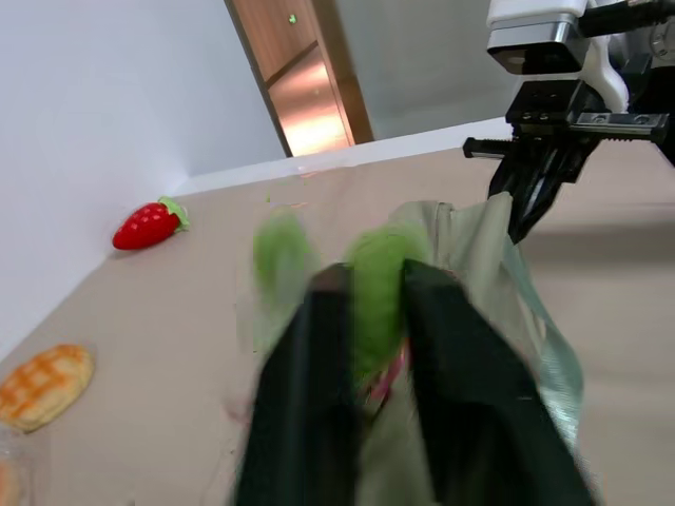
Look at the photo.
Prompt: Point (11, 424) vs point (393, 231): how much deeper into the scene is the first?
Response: It's 27.3 cm deeper.

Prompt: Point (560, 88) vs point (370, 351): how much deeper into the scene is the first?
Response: It's 14.1 cm deeper.

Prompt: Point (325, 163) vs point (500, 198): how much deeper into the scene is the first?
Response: It's 51.8 cm deeper.

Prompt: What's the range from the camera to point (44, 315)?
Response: It's about 58.0 cm away.

